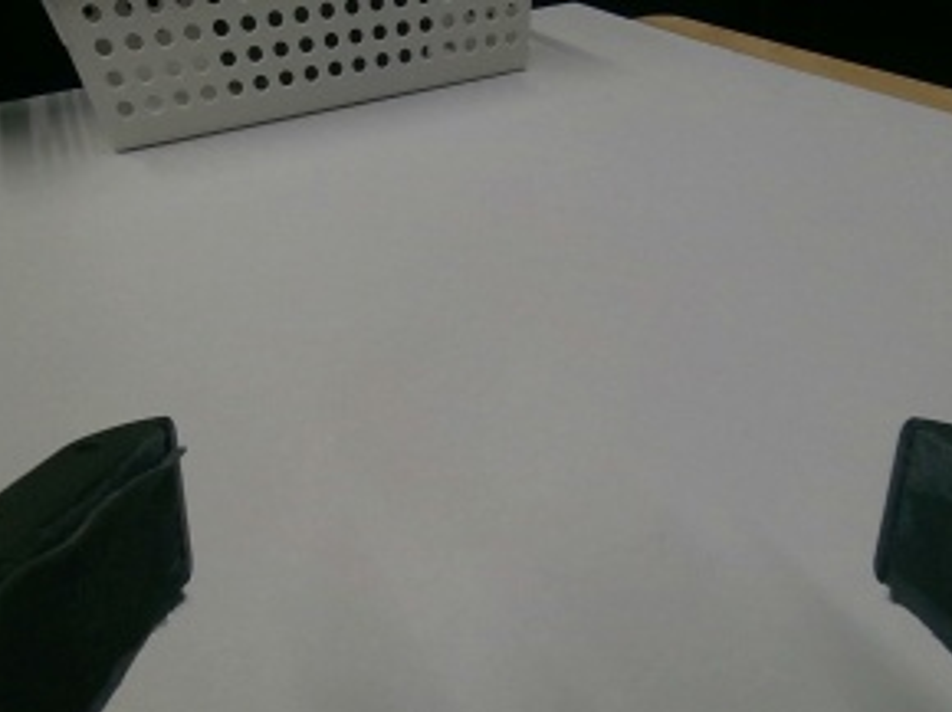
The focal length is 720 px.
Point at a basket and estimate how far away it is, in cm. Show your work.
Location: (195, 67)
Edge pixels: (80, 75), (497, 75)
Apparent size = 497 − 80 = 417 px
True size ≈ 24.4 cm
Depth = focal length × true size ÷ apparent size = 720 × 24.4 ÷ 417 = 42.1 cm
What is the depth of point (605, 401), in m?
0.217
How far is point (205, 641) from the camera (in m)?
0.161
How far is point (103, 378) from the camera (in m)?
0.238
